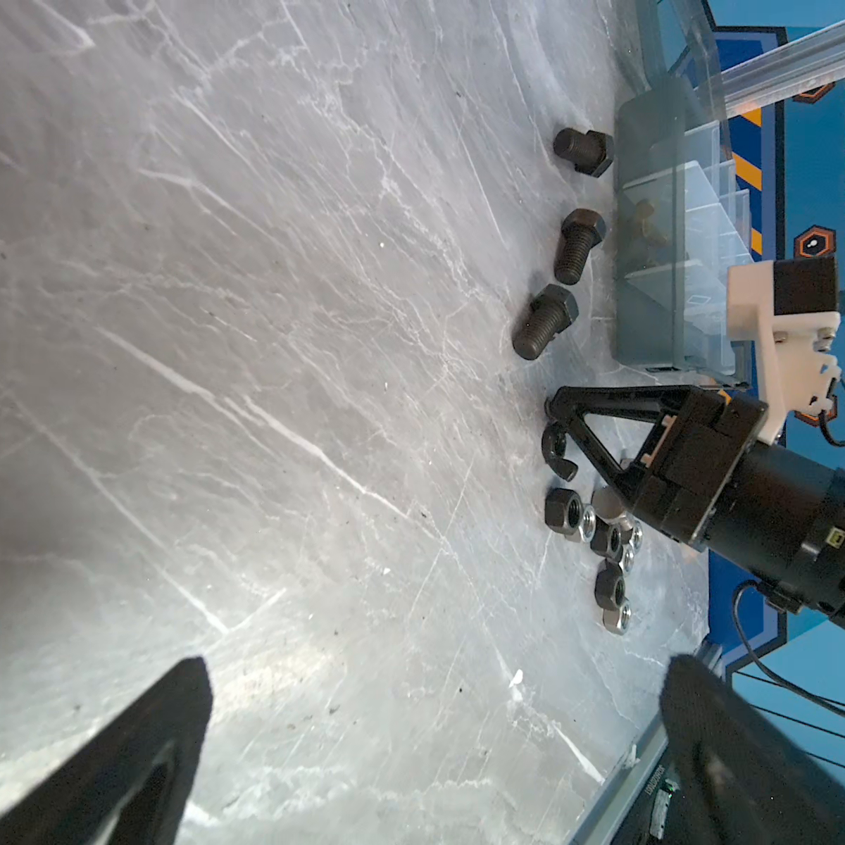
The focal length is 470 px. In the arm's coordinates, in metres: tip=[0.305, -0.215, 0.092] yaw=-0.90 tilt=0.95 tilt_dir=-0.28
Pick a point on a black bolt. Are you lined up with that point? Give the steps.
Black bolt: pixel (551, 318)
Going straight down, the gripper lands at: (238, 596)
Offset right in the image ≈ 0.165 m
Offset up in the image ≈ 0.104 m
Image right, in the arm's axes = (cos(yaw), sin(yaw)) = (cos(-0.90), sin(-0.90)) = (0.622, -0.783)
Image up, in the arm's axes = (-sin(yaw), cos(yaw)) = (0.783, 0.622)
Move = offset right · image right + offset up · image up = 0.165 · (0.622, -0.783) + 0.104 · (0.783, 0.622) = (0.184, -0.065) m
Target = tip + move = (0.305, -0.215) + (0.184, -0.065) = (0.489, -0.280) m
Distance to move = √(0.184² + (-0.065)²) = 0.195 m
Lined up (within 0.02 m)? 0.195 ≥ 0.02, so no
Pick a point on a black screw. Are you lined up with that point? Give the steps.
Black screw: pixel (584, 148)
Going straight down, the gripper lands at: (238, 596)
Offset right in the image ≈ 0.210 m
Offset up in the image ≈ 0.211 m
Image right, in the arm's axes = (cos(yaw), sin(yaw)) = (cos(-0.90), sin(-0.90)) = (0.622, -0.783)
Image up, in the arm's axes = (-sin(yaw), cos(yaw)) = (0.783, 0.622)
Move = offset right · image right + offset up · image up = 0.210 · (0.622, -0.783) + 0.211 · (0.783, 0.622) = (0.296, -0.033) m
Target = tip + move = (0.305, -0.215) + (0.296, -0.033) = (0.601, -0.248) m
Distance to move = √(0.296² + (-0.033)²) = 0.298 m
Lined up (within 0.02 m)? 0.298 ≥ 0.02, so no
